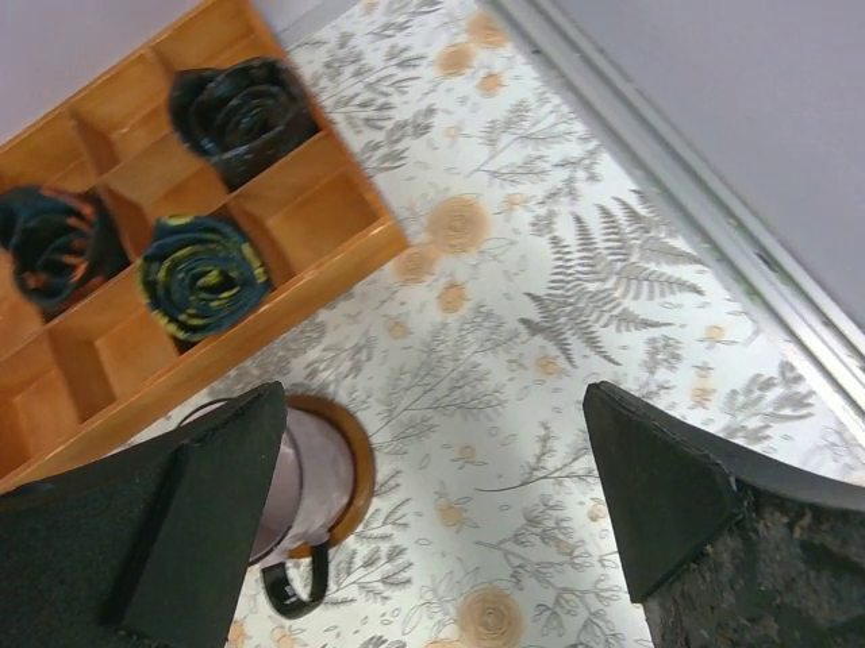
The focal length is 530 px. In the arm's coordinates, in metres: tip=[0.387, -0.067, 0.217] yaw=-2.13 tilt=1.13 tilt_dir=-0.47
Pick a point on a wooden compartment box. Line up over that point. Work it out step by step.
Wooden compartment box: at (91, 374)
Where the gripper would land: (501, 435)
Error right in the image ≈ -0.306 m
Error up in the image ≈ 0.048 m
Image right, in the arm's axes = (cos(yaw), sin(yaw)) = (cos(-2.13), sin(-2.13)) = (-0.531, -0.848)
Image up, in the arm's axes = (-sin(yaw), cos(yaw)) = (0.848, -0.531)
Move = error right · image right + error up · image up = -0.306 · (-0.531, -0.848) + 0.048 · (0.848, -0.531) = (0.203, 0.234) m
Goal = tip + move = (0.387, -0.067) + (0.203, 0.234) = (0.590, 0.167) m
Distance to move = √(0.203² + 0.234²) = 0.310 m
Lined up before moving (within 0.02 m)? 0.310 ≥ 0.02, so no
